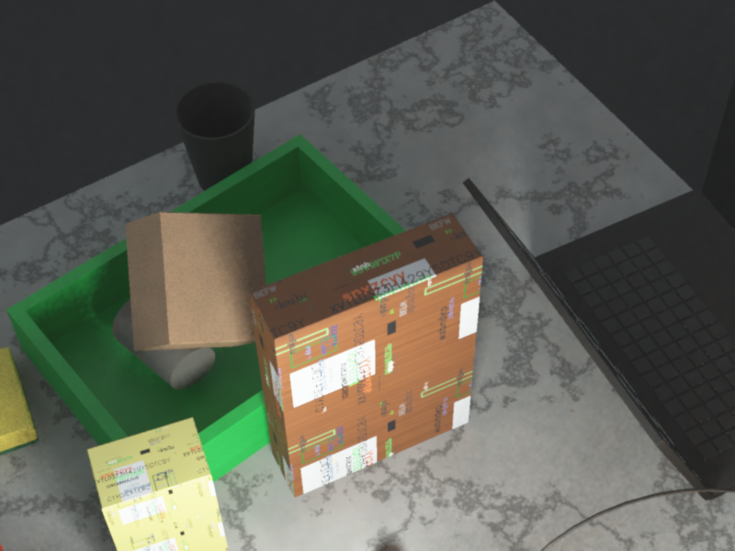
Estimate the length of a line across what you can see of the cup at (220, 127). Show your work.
Physical size ≈ 10.6 cm
Edges: (204, 83), (237, 171)
Size in the image = √((237 − 204)² + (171 − 83)²) = 94 px
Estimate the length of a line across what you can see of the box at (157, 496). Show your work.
Physical size ≈ 9.5 cm
Edges: (103, 511), (212, 483)
Size in the image = √((212 − 103)² + (511 − 483)²) = 113 px
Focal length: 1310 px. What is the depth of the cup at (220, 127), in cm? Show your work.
Distance = focal length × physical size ÷ size in the image = 1310 × 10.6 ÷ 94 = 147.7 cm
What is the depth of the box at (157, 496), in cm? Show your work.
Distance = focal length × physical size ÷ size in the image = 1310 × 9.5 ÷ 113 = 110.1 cm
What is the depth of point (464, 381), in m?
1.27
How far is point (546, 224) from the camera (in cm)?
149.4
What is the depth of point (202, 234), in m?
1.26
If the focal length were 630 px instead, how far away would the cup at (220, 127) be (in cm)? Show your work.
Distance = focal length × physical size ÷ size in the image = 630 × 10.6 ÷ 94 = 71.0 cm
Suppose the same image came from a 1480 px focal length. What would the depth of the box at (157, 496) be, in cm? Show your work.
Distance = focal length × physical size ÷ size in the image = 1480 × 9.5 ÷ 113 = 124.4 cm
